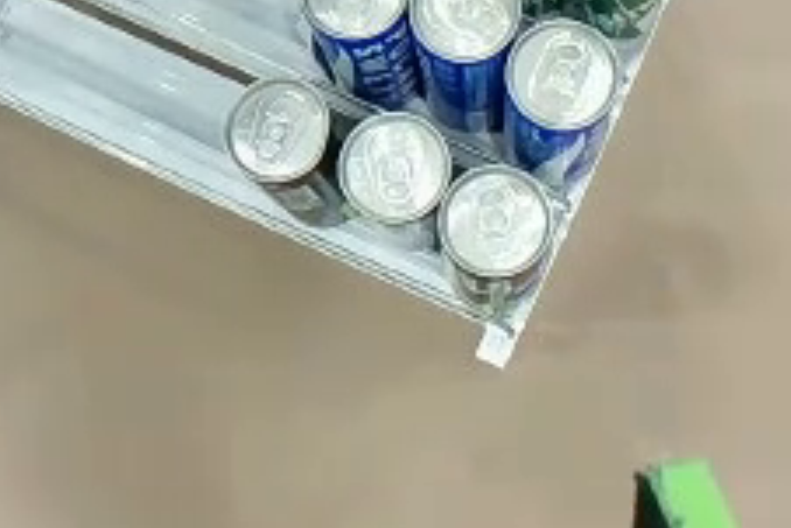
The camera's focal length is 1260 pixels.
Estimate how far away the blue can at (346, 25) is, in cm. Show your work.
Real span ≈ 4.4 cm
Opposite edges: (312, 29), (406, 19)
Span in pixels = √((406 - 312)² + (29 - 19)²) = 95 px
Distance from the camera = focal length · real span / span in pixels = 1260 · 4.4 / 95 = 58.4 cm
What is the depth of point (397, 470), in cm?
66.0
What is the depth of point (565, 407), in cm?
65.5
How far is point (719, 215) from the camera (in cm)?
66.9
